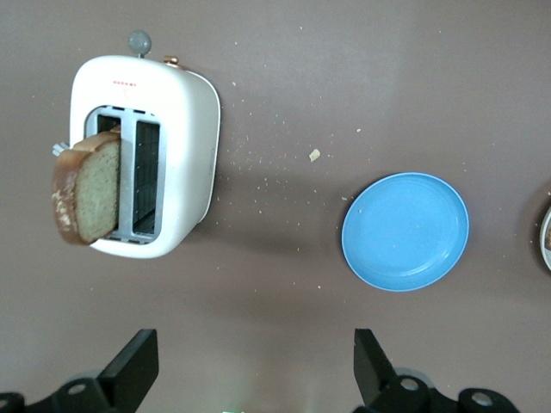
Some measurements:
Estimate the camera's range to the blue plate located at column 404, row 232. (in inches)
21.1

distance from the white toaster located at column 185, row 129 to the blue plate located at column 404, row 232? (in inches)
14.7

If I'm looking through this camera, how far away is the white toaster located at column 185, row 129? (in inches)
13.7

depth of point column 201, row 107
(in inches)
15.0

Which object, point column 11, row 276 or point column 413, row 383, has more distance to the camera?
point column 11, row 276

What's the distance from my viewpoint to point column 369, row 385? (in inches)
4.9

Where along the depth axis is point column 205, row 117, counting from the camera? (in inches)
15.7

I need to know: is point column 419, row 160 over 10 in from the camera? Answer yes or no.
Yes.

